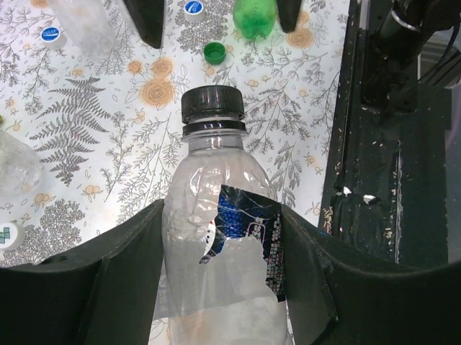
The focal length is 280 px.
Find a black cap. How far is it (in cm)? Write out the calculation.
Pixel: (213, 98)
Endpoints: (181, 106), (242, 100)
Span in the image = sqrt((242 - 181)^2 + (106 - 100)^2) = 61 px
Physical span: about 2.8 cm
Depth = focal length * physical span / span in the image = 280 * 2.8 / 61 = 12.9 cm
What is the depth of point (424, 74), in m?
0.385
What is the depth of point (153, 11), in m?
0.149
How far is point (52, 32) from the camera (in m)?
0.400
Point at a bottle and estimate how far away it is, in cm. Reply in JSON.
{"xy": [223, 302], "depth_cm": 10.5}
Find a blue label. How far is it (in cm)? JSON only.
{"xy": [50, 34], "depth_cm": 39.9}
